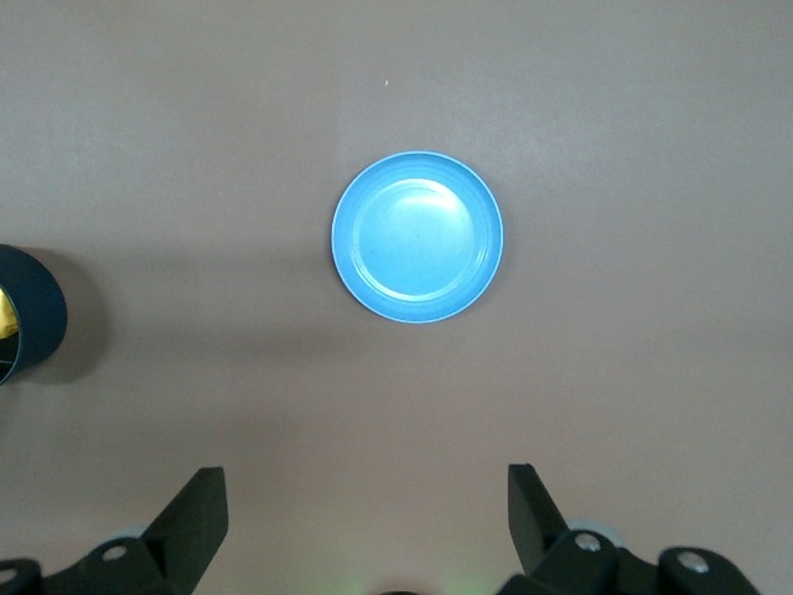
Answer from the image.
Operator: Before approaching the plate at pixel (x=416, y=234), how far must I move horizontally and vertically to be lined up?
Options: 0.036 meters left and 0.088 meters down | 0.036 meters right and 0.088 meters down | 0.036 meters left and 0.088 meters up | 0.036 meters right and 0.088 meters up
Robot: 0.036 meters right and 0.088 meters up
Operator: Compute the distance along the gripper's forward axis from the finger tips to the plate.
Options: 0.093 meters | 0.417 meters | 0.197 meters
Robot: 0.417 meters
